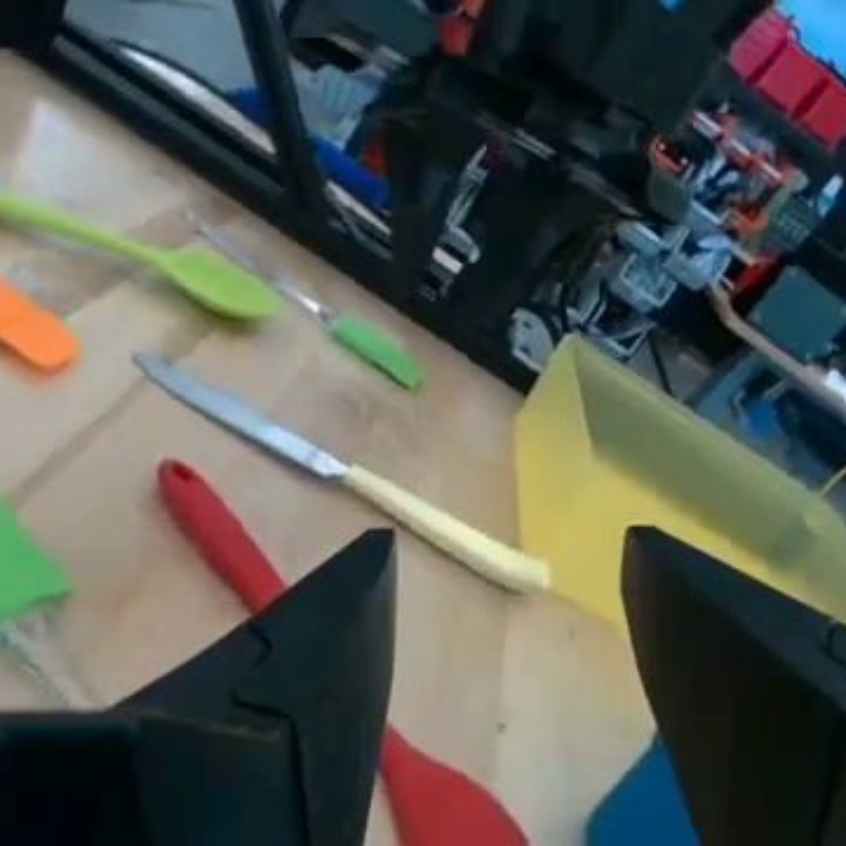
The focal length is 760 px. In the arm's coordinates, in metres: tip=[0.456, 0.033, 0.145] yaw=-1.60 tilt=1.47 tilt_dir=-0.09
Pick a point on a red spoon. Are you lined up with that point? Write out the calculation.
Red spoon: pixel (447, 811)
Where the gripper would land, going straight down: below the image
Error right in the image ≈ 0.079 m
Error up in the image ≈ 0.072 m
Image right, in the arm's axes = (cos(yaw), sin(yaw)) = (cos(-1.60), sin(-1.60)) = (-0.029, -1.000)
Image up, in the arm's axes = (-sin(yaw), cos(yaw)) = (1.000, -0.029)
Move = error right · image right + error up · image up = 0.079 · (-0.029, -1.000) + 0.072 · (1.000, -0.029) = (0.070, -0.081) m
New position = tip + move = (0.456, 0.033) + (0.070, -0.081) = (0.526, -0.048) m
Distance to move = √(0.070² + (-0.081)²) = 0.107 m
Lined up (within 0.02 m)? 0.107 ≥ 0.02, so no
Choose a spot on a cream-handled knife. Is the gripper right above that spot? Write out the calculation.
Cream-handled knife: pixel (511, 567)
Where the gripper would land, going straight down: below the image
Error right in the image ≈ 0.106 m
Error up in the image ≈ 0.200 m
Image right, in the arm's axes = (cos(yaw), sin(yaw)) = (cos(-1.60), sin(-1.60)) = (-0.029, -1.000)
Image up, in the arm's axes = (-sin(yaw), cos(yaw)) = (1.000, -0.029)
Move = error right · image right + error up · image up = 0.106 · (-0.029, -1.000) + 0.200 · (1.000, -0.029) = (0.197, -0.112) m
New position = tip + move = (0.456, 0.033) + (0.197, -0.112) = (0.653, -0.079) m
Distance to move = √(0.197² + (-0.112)²) = 0.227 m
Lined up (within 0.02 m)? 0.227 ≥ 0.02, so no
